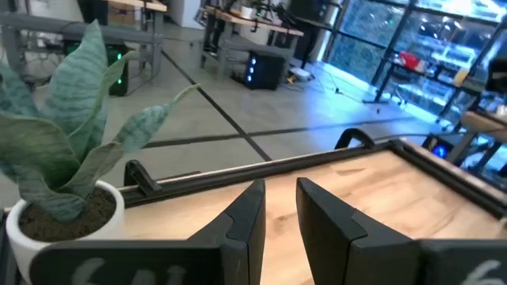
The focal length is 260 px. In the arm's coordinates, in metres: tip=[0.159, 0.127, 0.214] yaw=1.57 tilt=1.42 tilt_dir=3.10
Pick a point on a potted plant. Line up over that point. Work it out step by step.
Potted plant: pixel (56, 182)
Going straight down, the gripper lands: below the picture
Gap right in the picture: about -0.149 m
Gap up in the picture: about 0.079 m
Picture right, in the arm's axes = (cos(yaw), sin(yaw)) = (cos(1.57), sin(1.57)) = (0.001, 1.000)
Picture up, in the arm's axes = (-sin(yaw), cos(yaw)) = (-1.000, 0.001)
Move = gap right * picture right + gap up * picture up = -0.149 * (0.001, 1.000) + 0.079 * (-1.000, 0.001) = (-0.079, -0.149) m
New position = tip + move = (0.159, 0.127) + (-0.079, -0.149) = (0.080, -0.022) m
Length of the move = sqrt((-0.079)^2 + (-0.149)^2) = 0.169 m
Lined up before the move (within 0.02 m)? 0.169 >= 0.02, so no
